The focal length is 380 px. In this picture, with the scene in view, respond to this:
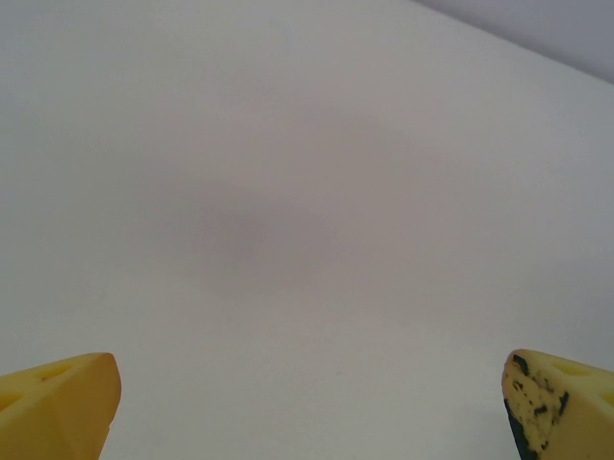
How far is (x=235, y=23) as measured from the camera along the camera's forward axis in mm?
350

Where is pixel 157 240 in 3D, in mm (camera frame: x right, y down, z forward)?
(-101, 7, 256)

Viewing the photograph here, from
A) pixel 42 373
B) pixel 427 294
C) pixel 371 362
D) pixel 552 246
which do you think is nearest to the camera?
pixel 42 373

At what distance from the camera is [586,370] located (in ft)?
0.254

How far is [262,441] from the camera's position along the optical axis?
22.5cm

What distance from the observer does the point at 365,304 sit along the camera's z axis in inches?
10.79

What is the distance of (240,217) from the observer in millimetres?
277

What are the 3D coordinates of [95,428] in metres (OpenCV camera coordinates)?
(-0.049, 0.046, 0.087)

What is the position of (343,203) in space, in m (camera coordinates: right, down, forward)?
(0.029, -0.021, 0.302)

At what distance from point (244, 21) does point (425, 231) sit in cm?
25.3

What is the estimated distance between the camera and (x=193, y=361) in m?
0.233

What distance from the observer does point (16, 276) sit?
0.227m

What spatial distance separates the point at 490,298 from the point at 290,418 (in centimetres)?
18.0

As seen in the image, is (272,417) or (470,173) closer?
(272,417)

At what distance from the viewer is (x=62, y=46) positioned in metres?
0.297

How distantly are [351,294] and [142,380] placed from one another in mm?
145

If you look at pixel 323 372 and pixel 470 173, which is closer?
pixel 323 372

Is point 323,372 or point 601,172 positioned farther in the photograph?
point 601,172

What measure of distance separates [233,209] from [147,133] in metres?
0.088

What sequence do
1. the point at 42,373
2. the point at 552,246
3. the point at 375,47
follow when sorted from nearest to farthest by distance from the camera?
the point at 42,373 → the point at 552,246 → the point at 375,47

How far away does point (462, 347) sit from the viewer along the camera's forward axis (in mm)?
279

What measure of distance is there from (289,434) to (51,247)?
0.189 meters

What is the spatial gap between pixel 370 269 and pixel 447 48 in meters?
0.279
